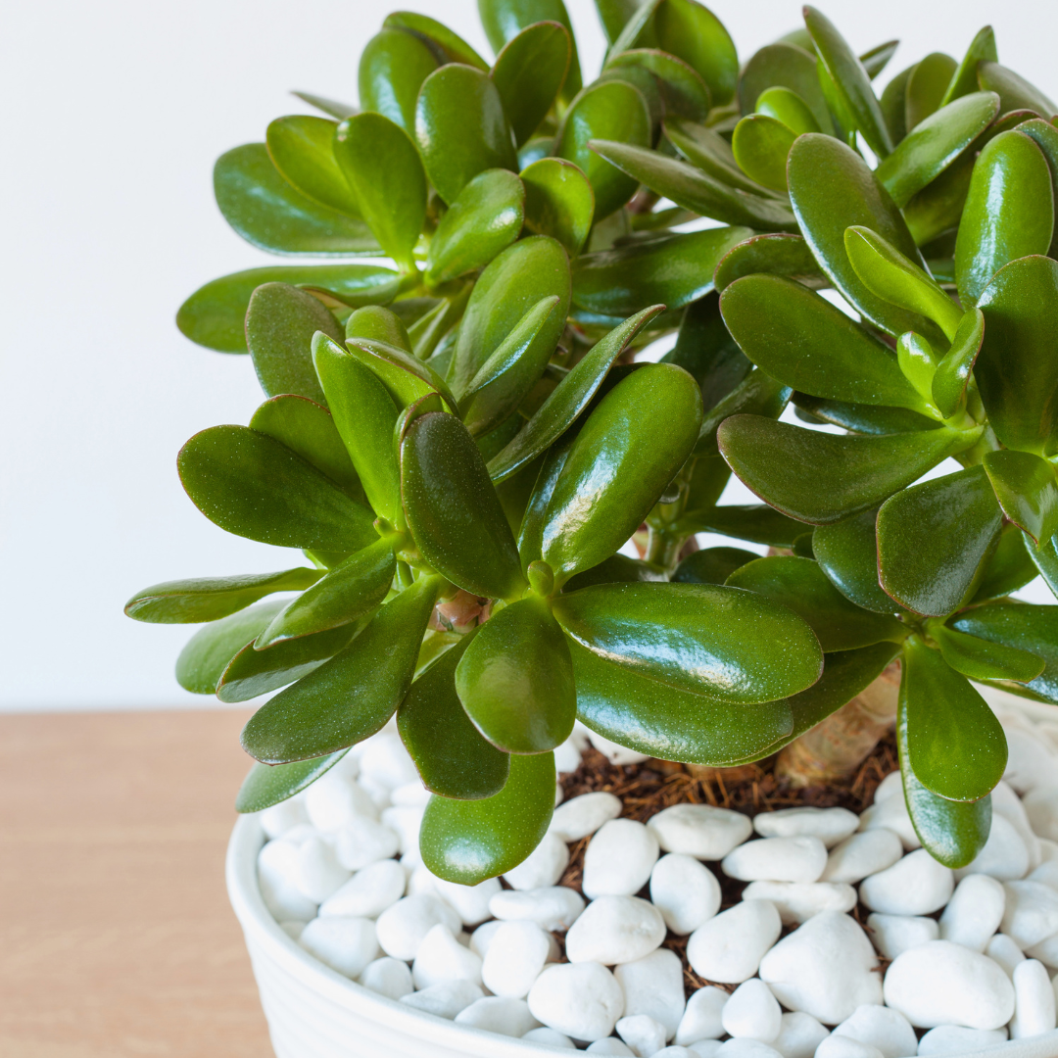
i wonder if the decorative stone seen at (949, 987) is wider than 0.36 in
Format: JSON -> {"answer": true}
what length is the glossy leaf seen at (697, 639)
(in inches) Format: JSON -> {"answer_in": 1.9}
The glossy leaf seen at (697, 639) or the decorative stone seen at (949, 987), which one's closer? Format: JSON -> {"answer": "glossy leaf"}
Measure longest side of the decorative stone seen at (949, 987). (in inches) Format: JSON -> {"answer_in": 1.2}
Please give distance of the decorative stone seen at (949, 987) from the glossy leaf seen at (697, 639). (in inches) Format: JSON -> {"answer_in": 5.9}
